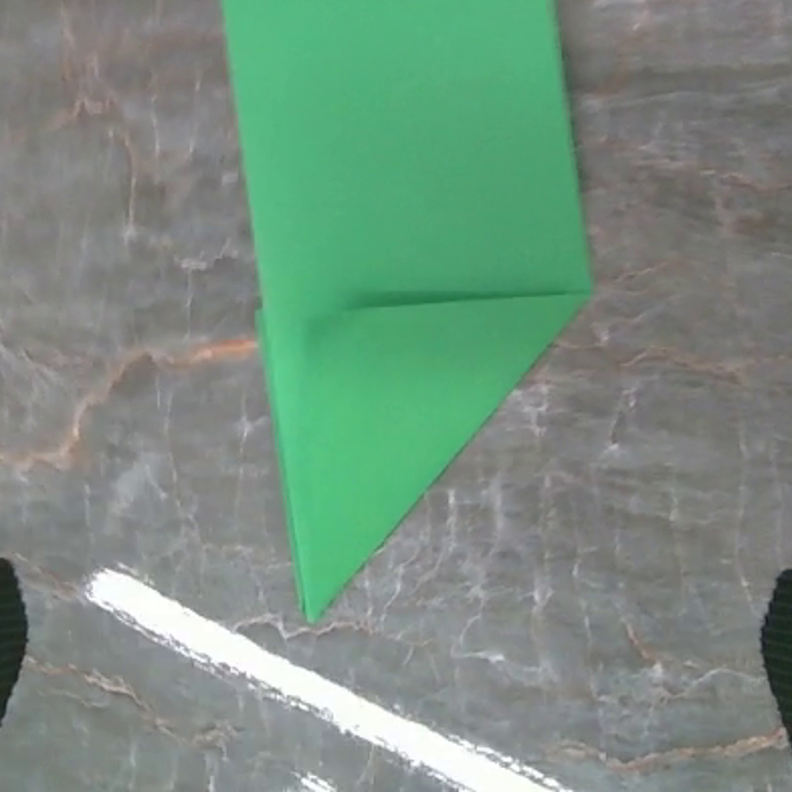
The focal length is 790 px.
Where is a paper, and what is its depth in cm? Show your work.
Location: (394, 267)
Endpoints: (258, 294), (588, 256)
Span in the image = √((588 - 258)² + (294 - 256)²) = 332 px
Real span ≈ 9.7 cm
Depth = focal length · real span / span in the image = 790 · 9.7 / 332 = 23.1 cm
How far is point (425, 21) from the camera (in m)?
0.232
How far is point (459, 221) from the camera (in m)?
0.232
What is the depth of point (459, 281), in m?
0.232
